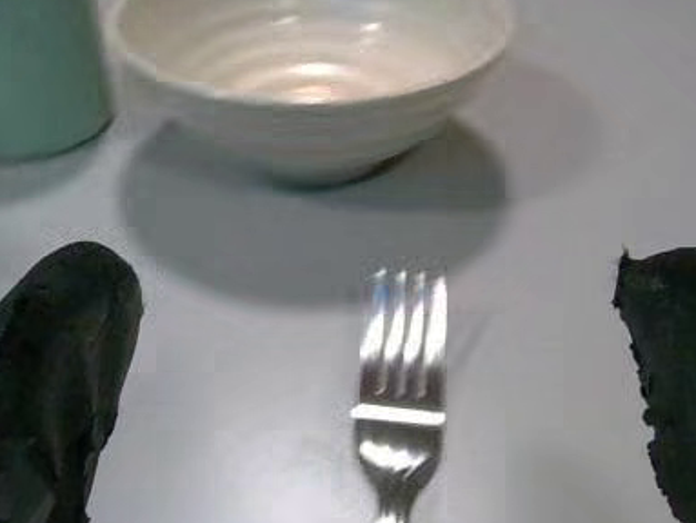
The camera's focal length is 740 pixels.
the point at (497,325) depth (from camera): 0.252 meters.
measured distance the point at (566,69) to the point at (238,19): 0.177 meters.
the point at (195,247) camera range: 0.286 meters.
camera-to-point at (29,193) distance: 0.312 meters.
distance from camera to the point at (53,305): 0.078 meters.
measured depth of the point at (566,69): 0.393 meters.
measured depth of the point at (238,19): 0.352 meters.
est. distance the point at (195,247) to the point at (497,325): 0.118 meters.
